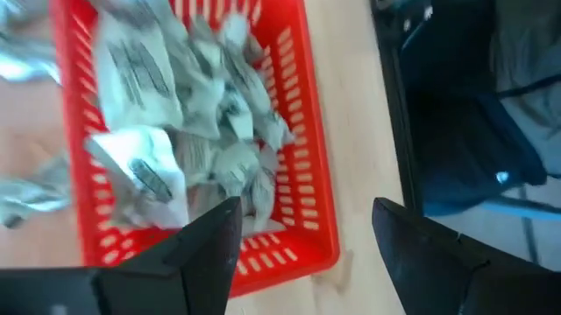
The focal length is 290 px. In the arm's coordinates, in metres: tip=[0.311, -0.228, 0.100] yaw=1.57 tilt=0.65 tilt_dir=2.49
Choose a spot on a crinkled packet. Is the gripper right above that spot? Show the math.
Crinkled packet: pixel (133, 151)
Going straight down, the gripper lands at: (259, 207)
Offset right in the image ≈ -0.064 m
Offset up in the image ≈ 0.023 m
Image right, in the arm's axes = (cos(yaw), sin(yaw)) = (cos(1.57), sin(1.57)) = (0.001, 1.000)
Image up, in the arm's axes = (-sin(yaw), cos(yaw)) = (-1.000, 0.001)
Move = offset right × image right + offset up × image up = -0.064 × (0.001, 1.000) + 0.023 × (-1.000, 0.001) = (-0.023, -0.064) m
New position = tip + move = (0.311, -0.228) + (-0.023, -0.064) = (0.288, -0.292) m
Length of the move = √((-0.023)² + (-0.064)²) = 0.068 m
Lined up (within 0.02 m)? 0.068 ≥ 0.02, so no
